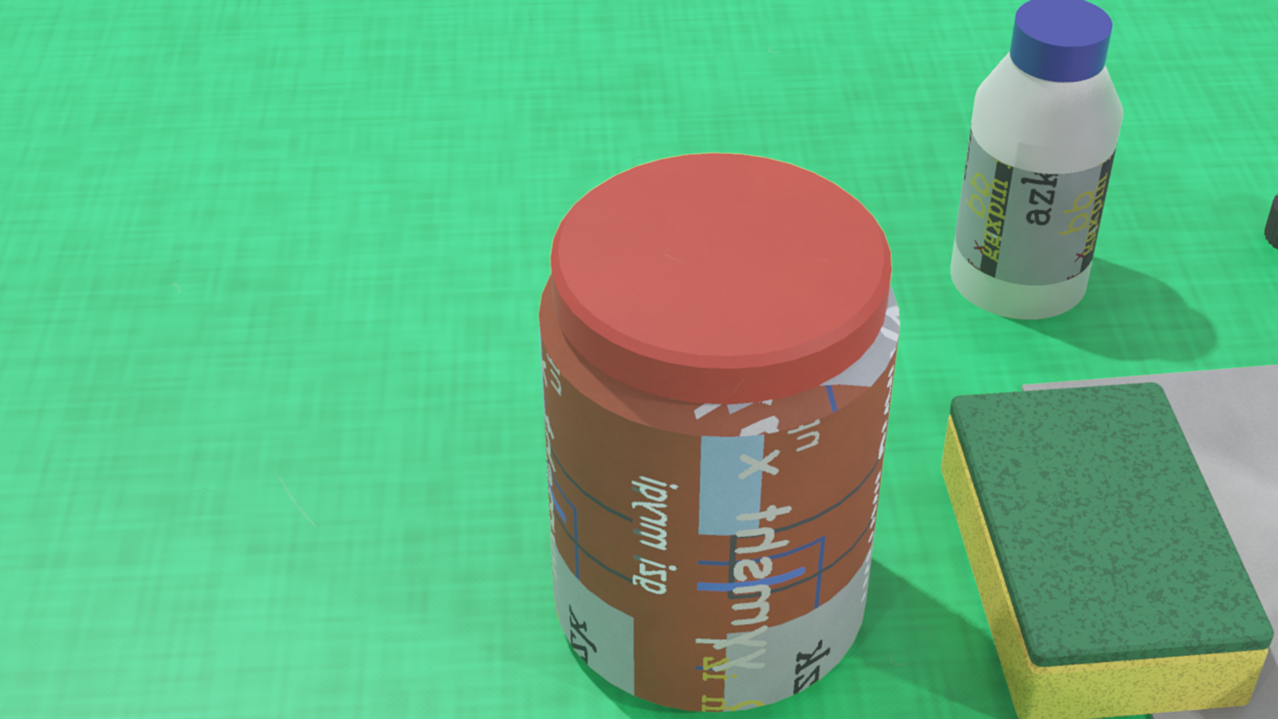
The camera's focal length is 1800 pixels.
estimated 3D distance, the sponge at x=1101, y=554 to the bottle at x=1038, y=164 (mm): 140
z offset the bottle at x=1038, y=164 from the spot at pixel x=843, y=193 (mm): 120
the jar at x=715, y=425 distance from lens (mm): 413
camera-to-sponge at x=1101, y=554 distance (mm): 488
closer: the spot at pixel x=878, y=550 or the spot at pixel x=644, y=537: spot at pixel x=644, y=537
